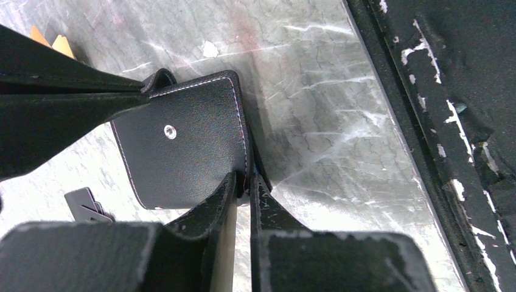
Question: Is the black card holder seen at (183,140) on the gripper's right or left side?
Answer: Left

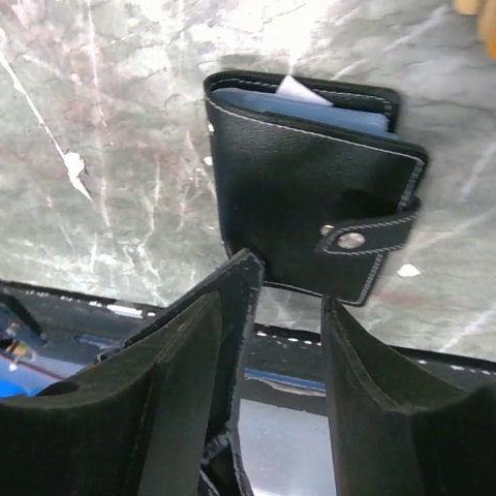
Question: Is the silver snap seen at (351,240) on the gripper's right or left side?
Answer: Right

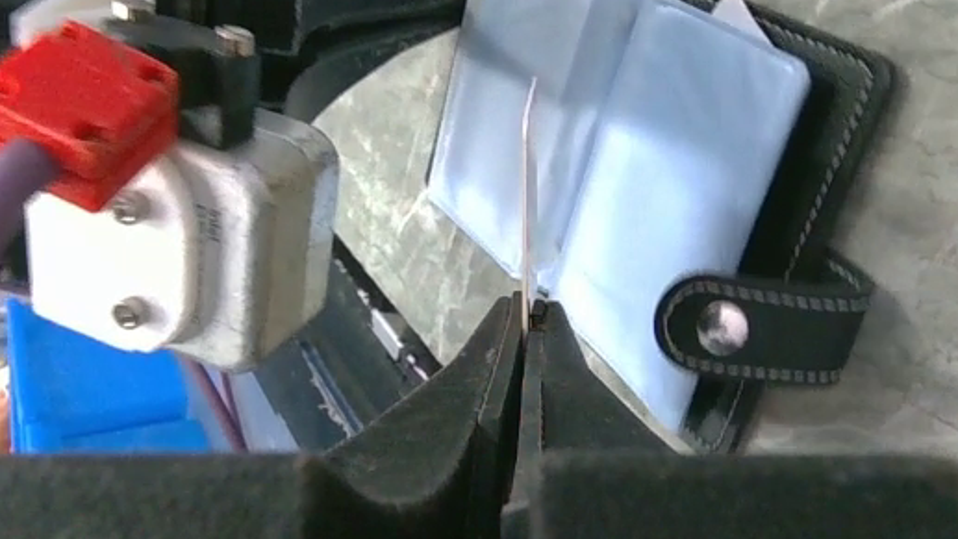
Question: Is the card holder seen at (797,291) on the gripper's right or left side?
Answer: Right

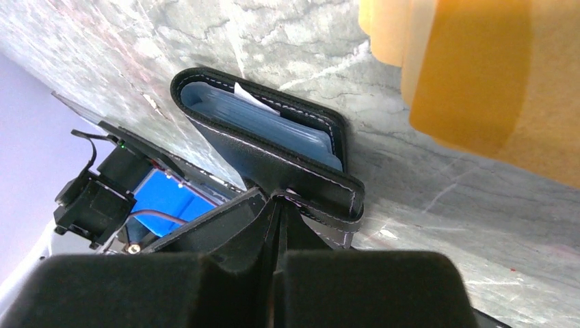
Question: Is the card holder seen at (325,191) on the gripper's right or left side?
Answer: Right

